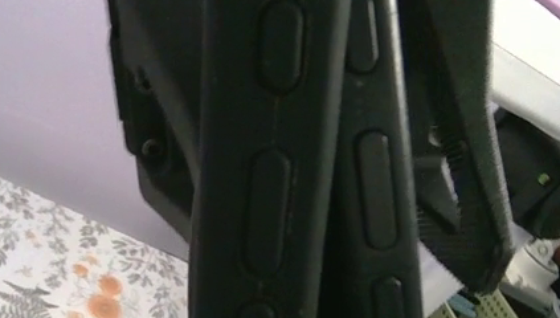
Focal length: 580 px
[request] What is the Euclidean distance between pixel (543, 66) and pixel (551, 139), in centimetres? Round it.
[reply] Around 10 cm
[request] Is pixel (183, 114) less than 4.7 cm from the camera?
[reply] No
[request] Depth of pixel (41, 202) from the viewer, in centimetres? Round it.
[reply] Around 69 cm
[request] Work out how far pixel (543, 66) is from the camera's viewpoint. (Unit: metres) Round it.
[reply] Around 0.33 m
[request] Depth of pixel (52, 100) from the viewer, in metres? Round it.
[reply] Around 0.71 m
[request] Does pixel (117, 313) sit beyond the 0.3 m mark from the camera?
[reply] Yes
